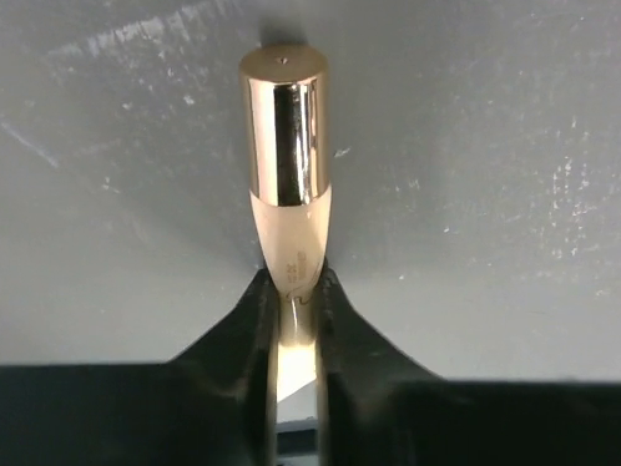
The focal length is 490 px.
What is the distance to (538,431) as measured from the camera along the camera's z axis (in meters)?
0.032

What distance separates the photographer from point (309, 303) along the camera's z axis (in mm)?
135

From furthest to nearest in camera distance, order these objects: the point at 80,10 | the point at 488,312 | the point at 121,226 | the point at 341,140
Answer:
1. the point at 488,312
2. the point at 121,226
3. the point at 341,140
4. the point at 80,10

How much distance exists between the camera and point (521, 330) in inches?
6.78

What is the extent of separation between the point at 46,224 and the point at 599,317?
0.177 meters

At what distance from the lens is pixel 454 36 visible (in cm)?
9.7

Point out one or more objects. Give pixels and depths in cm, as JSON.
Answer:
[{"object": "tube", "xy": [288, 155], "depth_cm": 10.0}]

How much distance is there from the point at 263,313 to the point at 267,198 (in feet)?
0.083

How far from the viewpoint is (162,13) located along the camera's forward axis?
9.3cm

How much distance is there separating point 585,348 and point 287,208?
13.6 cm

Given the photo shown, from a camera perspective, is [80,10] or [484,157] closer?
[80,10]

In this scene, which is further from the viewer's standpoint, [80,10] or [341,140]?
[341,140]

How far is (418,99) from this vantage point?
10.7cm

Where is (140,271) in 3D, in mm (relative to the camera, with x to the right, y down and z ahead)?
(-53, 12, 151)

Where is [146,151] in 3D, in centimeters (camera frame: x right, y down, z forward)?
(-4.0, -2.0, 11.7)

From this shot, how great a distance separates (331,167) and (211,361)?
5.9 centimetres

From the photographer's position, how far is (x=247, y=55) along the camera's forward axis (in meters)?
0.096

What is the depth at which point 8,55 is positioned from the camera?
99 mm
